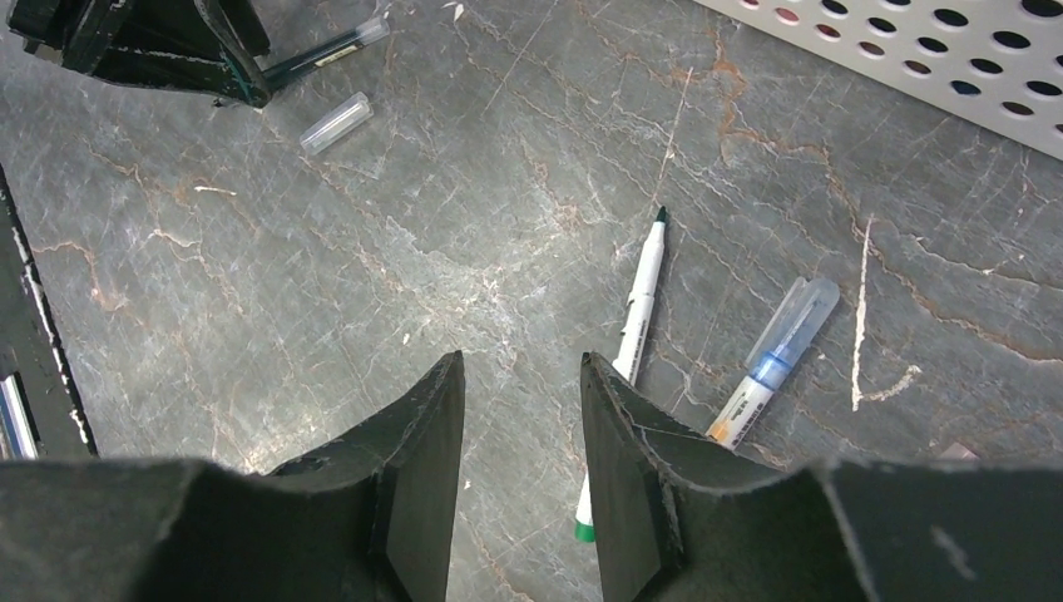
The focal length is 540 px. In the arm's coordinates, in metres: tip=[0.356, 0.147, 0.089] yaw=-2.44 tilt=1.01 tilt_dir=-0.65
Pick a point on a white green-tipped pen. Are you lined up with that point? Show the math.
White green-tipped pen: at (633, 340)
Spot straight below the gripper: (587, 359)
Gap right in the image ≈ 0.021 m
Gap up in the image ≈ 0.007 m
Image right, in the arm's axes = (cos(yaw), sin(yaw)) = (cos(-2.44), sin(-2.44)) = (-0.764, -0.645)
Image up, in the arm's axes = (-sin(yaw), cos(yaw)) = (0.645, -0.764)
Move = gap right · image right + gap up · image up = 0.021 · (-0.764, -0.645) + 0.007 · (0.645, -0.764) = (-0.012, -0.019) m
Goal = tip + move = (0.356, 0.147) + (-0.012, -0.019) = (0.344, 0.128) m
Distance to move = √((-0.012)² + (-0.019)²) = 0.022 m
Lined up (within 0.02 m)? 0.022 ≥ 0.02, so no
